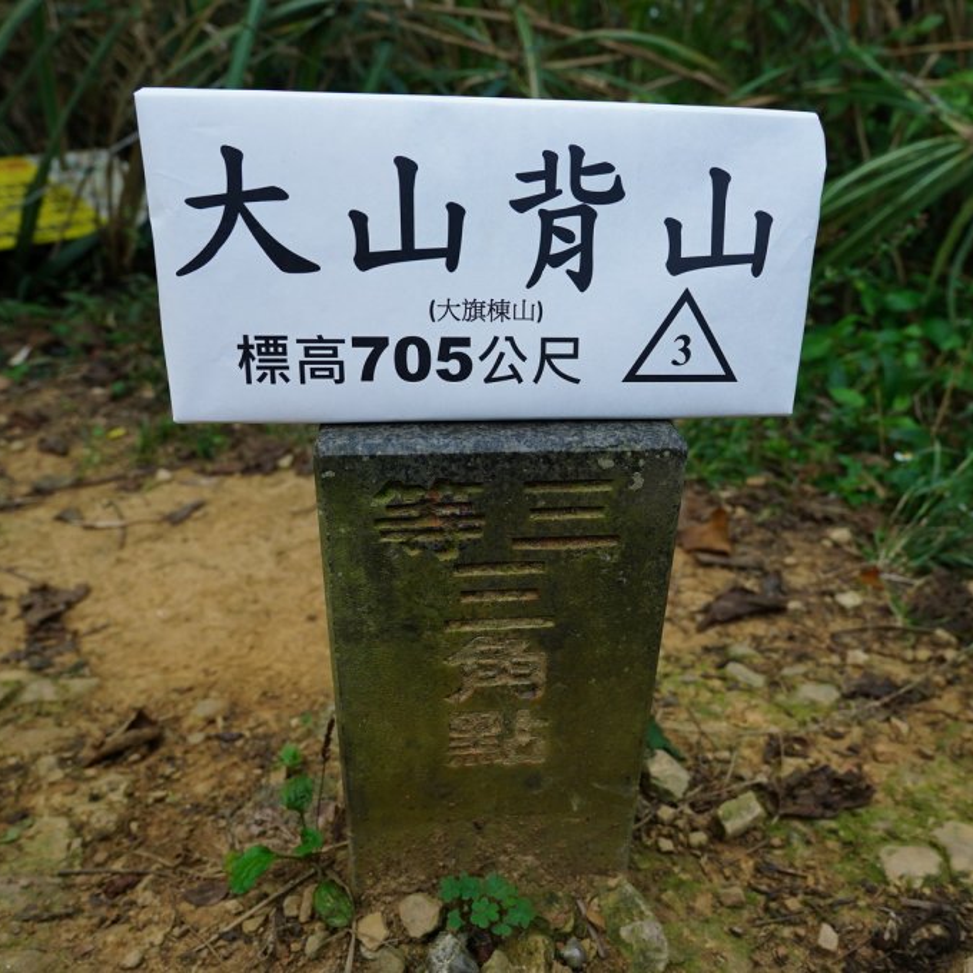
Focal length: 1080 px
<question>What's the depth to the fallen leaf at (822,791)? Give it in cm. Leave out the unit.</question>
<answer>54.3</answer>
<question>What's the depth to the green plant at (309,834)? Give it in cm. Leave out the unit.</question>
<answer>47.1</answer>
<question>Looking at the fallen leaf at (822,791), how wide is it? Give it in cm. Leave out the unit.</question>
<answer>2.7</answer>
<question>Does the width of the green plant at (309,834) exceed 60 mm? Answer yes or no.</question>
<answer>No.</answer>
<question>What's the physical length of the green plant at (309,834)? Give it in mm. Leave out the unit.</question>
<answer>66</answer>
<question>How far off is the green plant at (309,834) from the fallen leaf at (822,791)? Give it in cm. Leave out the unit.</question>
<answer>25.4</answer>
